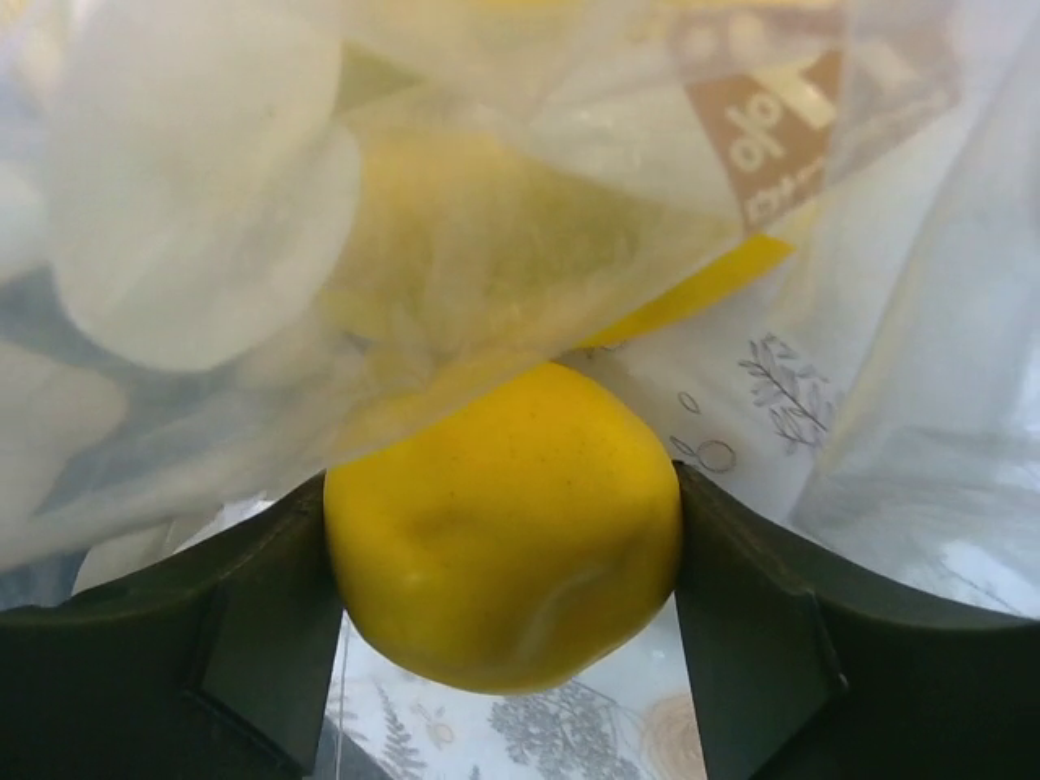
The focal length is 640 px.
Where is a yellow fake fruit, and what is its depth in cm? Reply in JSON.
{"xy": [504, 519], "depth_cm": 10.6}
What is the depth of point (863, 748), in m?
0.067
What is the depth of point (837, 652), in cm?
6.9
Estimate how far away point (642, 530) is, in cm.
11.3
